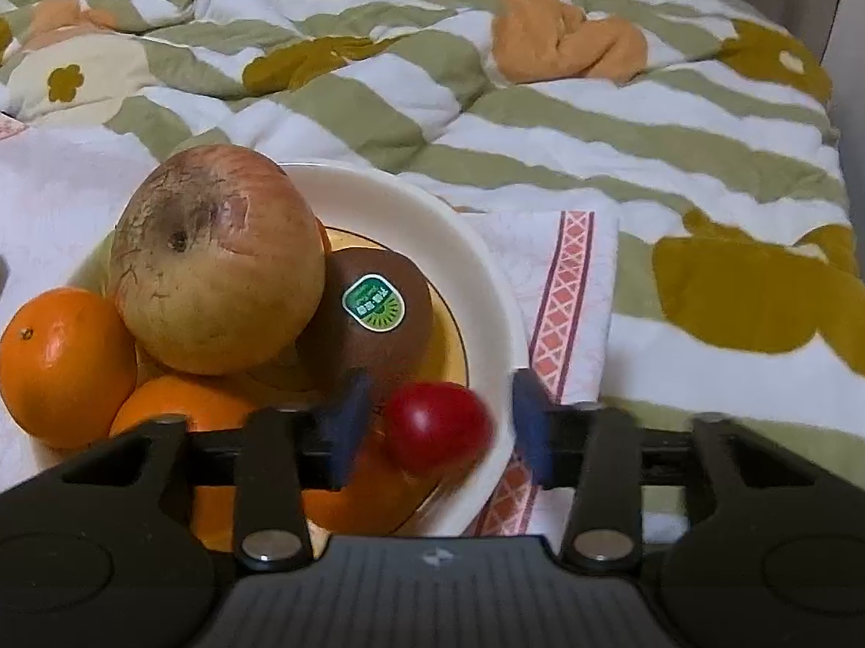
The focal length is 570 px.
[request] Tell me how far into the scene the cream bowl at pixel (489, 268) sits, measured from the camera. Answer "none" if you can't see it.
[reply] 0.217 meters
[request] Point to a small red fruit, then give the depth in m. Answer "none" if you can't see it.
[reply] (440, 426), 0.147 meters
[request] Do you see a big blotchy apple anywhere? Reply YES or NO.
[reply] YES
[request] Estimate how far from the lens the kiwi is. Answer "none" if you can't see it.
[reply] 0.191 meters
